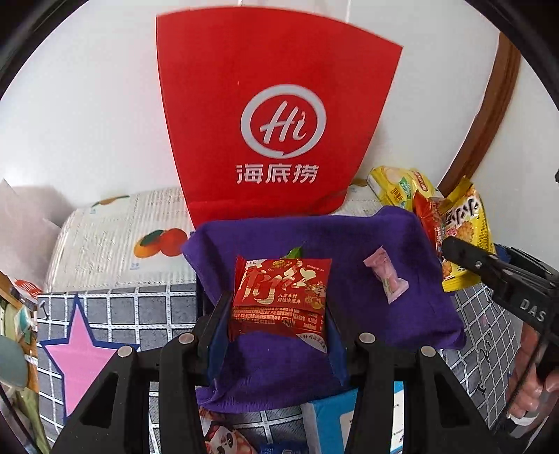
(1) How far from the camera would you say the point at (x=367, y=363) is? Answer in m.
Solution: 0.061
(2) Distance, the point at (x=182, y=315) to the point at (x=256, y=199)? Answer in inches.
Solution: 6.6
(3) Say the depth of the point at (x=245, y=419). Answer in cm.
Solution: 16.0
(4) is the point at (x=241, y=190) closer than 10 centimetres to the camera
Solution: no
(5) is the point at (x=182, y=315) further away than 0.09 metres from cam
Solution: yes
